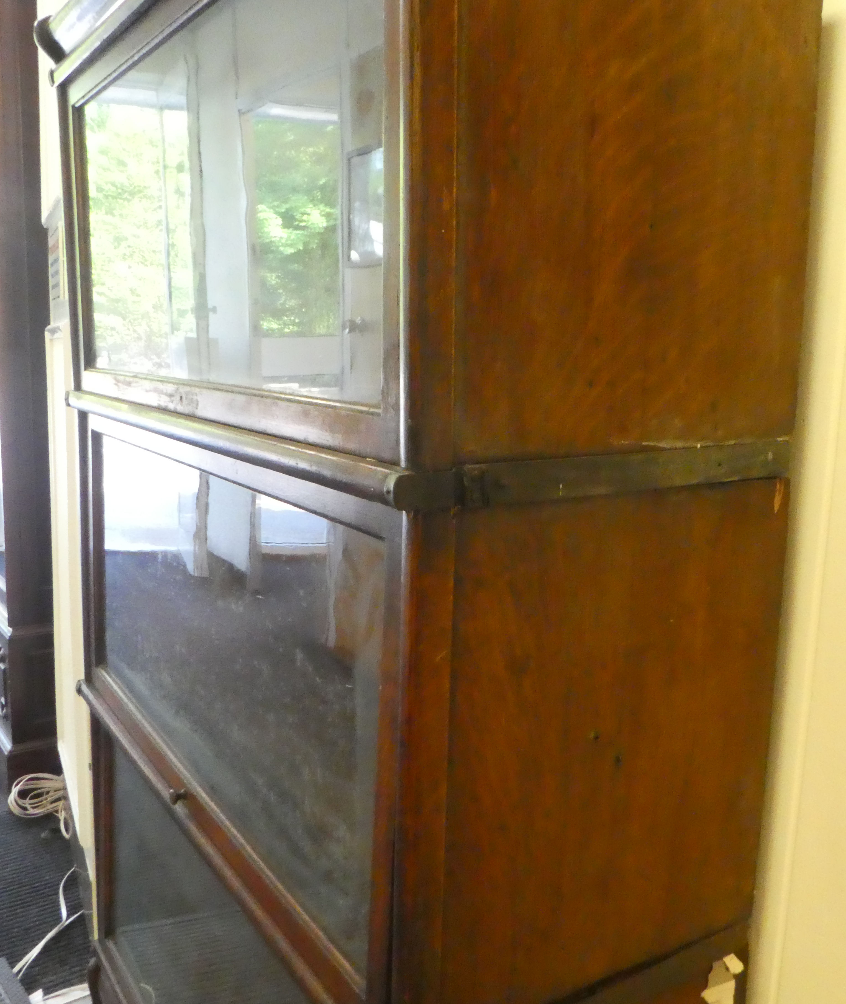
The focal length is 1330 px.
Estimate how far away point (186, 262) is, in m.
1.26
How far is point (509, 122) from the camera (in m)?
0.95
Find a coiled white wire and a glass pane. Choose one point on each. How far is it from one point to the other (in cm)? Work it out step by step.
Coiled white wire: at (41, 799), depth ≈ 251.1 cm
Glass pane: at (256, 667), depth ≈ 120.3 cm
Gap in the image plane ≈ 70.5 cm
Depth gap = 251.1 − 120.3 = 130.8 cm
Distance = √(gap in the image plane² + depth gap²) = √(70.5² + 130.8²) = 148.6 cm
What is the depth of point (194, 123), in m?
1.25
